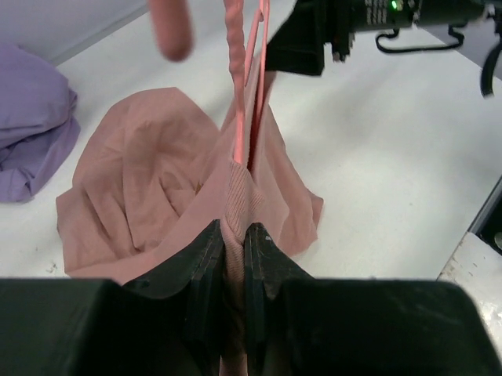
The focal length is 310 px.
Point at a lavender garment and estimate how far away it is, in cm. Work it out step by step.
Pixel: (39, 127)
Opposite edges: (40, 59), (40, 189)
Span in pixels = 189 - 59 = 130 px
Actual span ≈ 18.7 cm
Distance from the camera = focal length * actual span / span in pixels = 310 * 18.7 / 130 = 44.6 cm
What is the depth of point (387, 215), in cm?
48.4
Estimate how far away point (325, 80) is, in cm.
57.2
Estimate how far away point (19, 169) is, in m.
0.439
